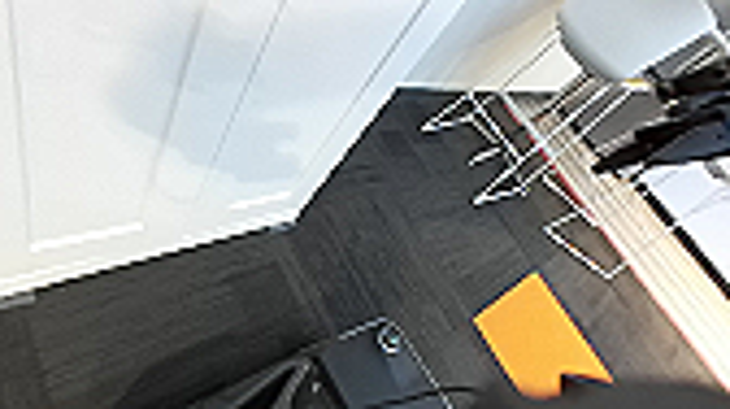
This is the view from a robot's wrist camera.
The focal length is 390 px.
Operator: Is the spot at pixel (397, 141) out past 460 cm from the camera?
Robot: nope
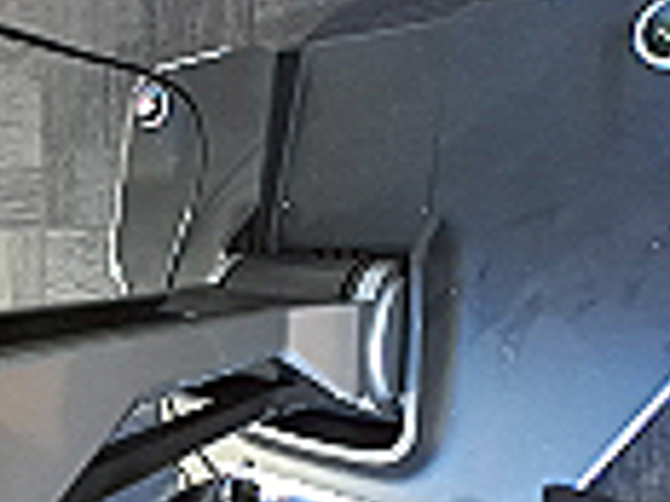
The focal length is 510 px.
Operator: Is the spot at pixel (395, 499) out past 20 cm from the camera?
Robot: yep
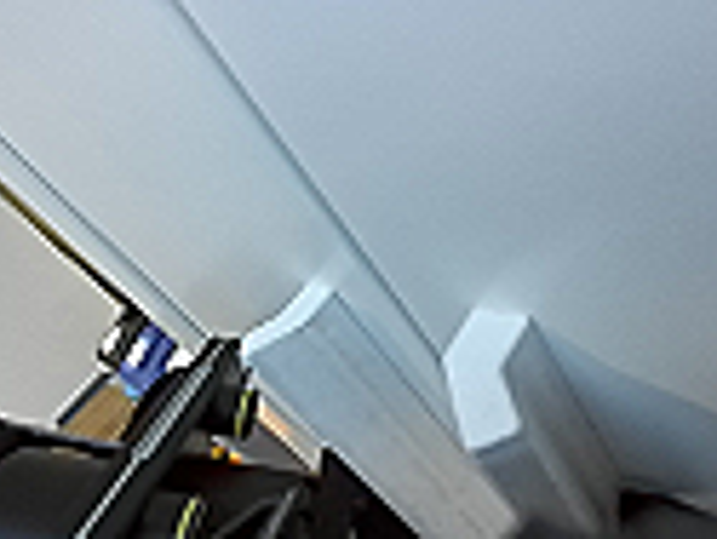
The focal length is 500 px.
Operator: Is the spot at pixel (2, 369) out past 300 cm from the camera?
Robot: nope
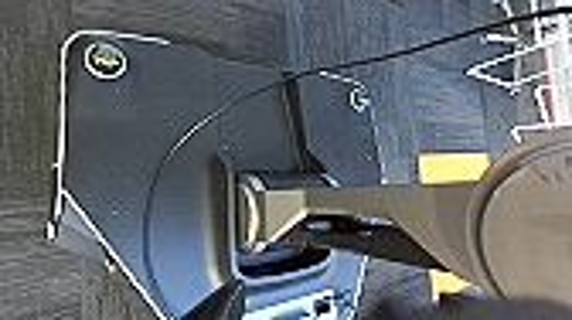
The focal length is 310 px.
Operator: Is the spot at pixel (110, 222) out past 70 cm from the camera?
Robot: nope
